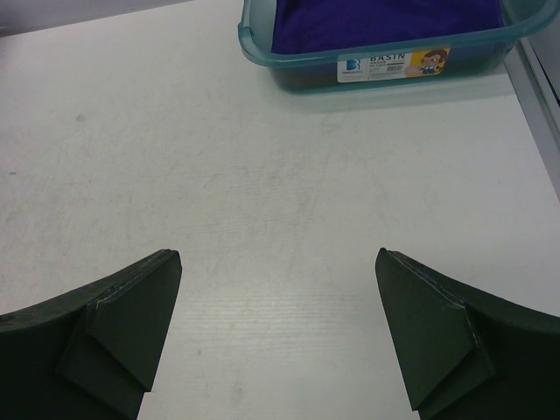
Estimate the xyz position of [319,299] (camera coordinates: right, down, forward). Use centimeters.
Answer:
(4.2, 9.2, 34.8)

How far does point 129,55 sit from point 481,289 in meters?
0.629

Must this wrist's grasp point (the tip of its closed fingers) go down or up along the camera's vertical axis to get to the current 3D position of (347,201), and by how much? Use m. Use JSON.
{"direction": "up", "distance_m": 0.027}

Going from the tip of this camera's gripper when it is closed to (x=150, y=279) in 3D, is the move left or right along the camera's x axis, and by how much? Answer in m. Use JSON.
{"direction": "left", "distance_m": 0.039}

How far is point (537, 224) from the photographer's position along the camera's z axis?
339mm

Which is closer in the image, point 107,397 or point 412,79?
point 107,397

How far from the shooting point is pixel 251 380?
327mm

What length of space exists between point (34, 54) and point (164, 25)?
268 millimetres

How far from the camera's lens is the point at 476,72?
425mm

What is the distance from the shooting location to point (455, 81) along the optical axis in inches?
17.13

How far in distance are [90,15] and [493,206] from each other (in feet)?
2.639

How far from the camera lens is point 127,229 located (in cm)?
43.1

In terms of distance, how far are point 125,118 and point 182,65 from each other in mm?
126

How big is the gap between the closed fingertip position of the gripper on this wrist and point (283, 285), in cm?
22.1

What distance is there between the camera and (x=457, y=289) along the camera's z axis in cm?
9.4

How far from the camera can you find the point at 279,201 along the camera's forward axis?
16.00 inches

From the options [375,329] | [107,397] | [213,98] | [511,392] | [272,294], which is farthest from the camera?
[213,98]

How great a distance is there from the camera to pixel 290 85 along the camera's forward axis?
0.464 m

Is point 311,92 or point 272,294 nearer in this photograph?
point 272,294

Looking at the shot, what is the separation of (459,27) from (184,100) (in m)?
0.387

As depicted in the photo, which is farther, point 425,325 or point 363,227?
point 363,227

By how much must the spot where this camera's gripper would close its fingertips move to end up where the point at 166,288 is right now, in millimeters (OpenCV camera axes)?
(-39, 11, -19)

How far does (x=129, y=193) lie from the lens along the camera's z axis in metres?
0.456

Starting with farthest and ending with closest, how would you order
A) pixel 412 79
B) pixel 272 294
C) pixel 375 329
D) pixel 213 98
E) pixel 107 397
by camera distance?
pixel 213 98
pixel 412 79
pixel 272 294
pixel 375 329
pixel 107 397

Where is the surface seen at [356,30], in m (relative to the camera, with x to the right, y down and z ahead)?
(0.108, -0.247, 0.472)

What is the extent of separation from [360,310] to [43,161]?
0.502 meters

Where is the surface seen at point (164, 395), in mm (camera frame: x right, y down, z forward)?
(-112, 183, 336)
